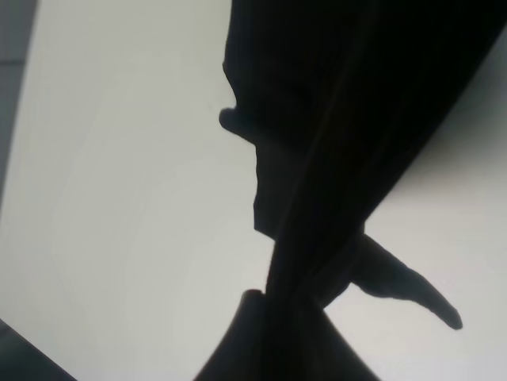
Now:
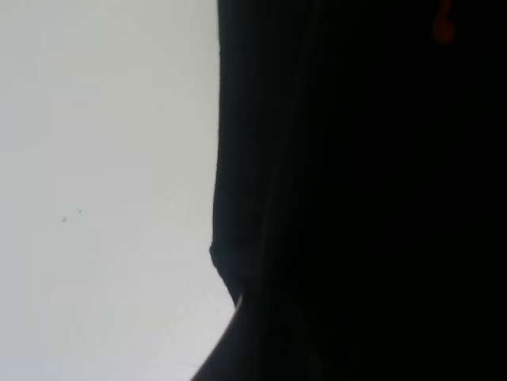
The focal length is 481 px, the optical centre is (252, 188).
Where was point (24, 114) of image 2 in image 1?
[209, 56]
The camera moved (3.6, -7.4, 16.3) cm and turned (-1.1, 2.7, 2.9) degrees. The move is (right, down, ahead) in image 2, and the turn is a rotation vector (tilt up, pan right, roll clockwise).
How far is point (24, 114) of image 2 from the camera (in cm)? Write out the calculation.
Same point in image 1: (209, 56)
Lens distortion: small
Corrected for the turn = (209, 56) rotated by (1.1, -2.7, -2.9) degrees = (179, 48)
Parallax in x = 179 - 24 = 155 px
Pixels from centre = 179 - 252 = -73 px
Depth = (focal length * move right - pixels from centre * move ahead) / parallax = (481 * 3.6 - (-73) * 16.3) / 155 = (1731.6 - (-1189.9)) / 155 = 2921.5 / 155 = 18.8 cm
